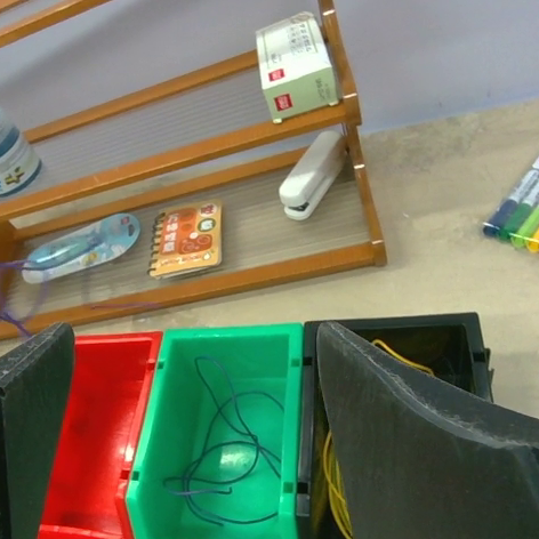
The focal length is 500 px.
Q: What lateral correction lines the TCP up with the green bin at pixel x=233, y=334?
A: 2.9 cm to the right
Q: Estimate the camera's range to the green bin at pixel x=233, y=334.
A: 40.2 cm
